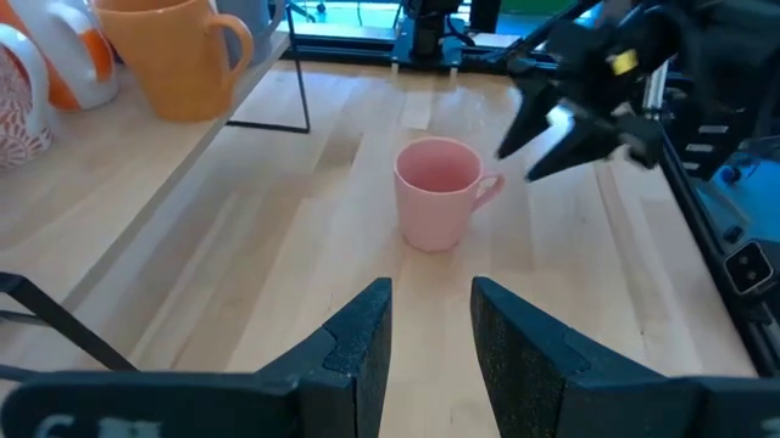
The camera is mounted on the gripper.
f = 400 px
is the handle at 37,117 left of the jaws
Return a boolean. True
For the hand to aim right at the handle at 37,117, up or down according to its camera? Reply in plain English. For the jaws to point directly at the handle at 37,117, the camera frame direction is up.
